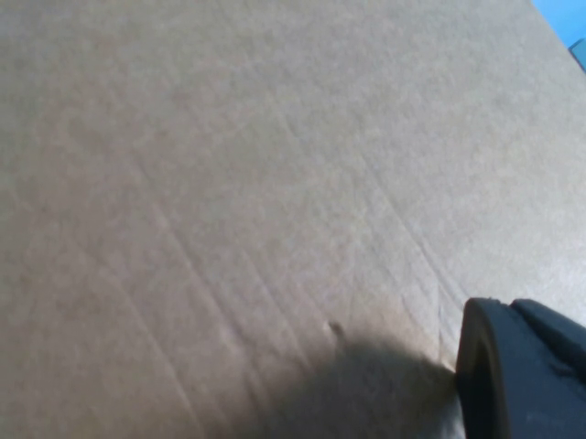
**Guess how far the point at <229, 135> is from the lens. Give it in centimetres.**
It's about 12.7 centimeters away.

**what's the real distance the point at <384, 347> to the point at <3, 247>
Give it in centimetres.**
About 7.7 centimeters, straight-line.

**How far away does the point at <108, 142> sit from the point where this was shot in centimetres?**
11.3 centimeters or so.

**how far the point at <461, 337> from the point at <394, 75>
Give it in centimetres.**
They're about 8.3 centimeters apart.

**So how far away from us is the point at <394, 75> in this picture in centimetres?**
About 16.5 centimeters.

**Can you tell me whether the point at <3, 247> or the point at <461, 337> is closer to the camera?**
The point at <3, 247> sits closer.

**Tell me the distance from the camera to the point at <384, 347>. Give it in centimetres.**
Close to 12.1 centimeters.

